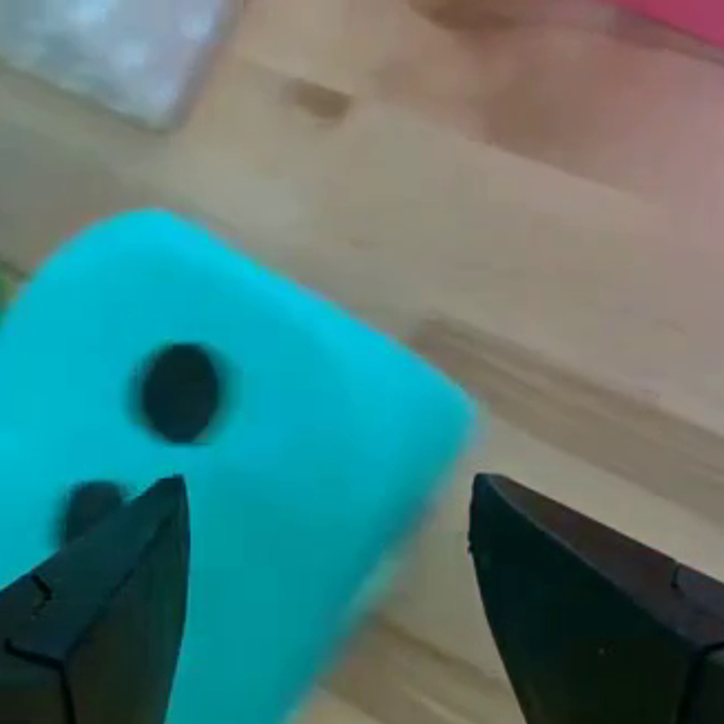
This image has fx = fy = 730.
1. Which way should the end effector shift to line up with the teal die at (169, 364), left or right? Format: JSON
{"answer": "left"}
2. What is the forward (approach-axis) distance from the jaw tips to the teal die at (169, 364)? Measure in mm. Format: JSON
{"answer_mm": 18}
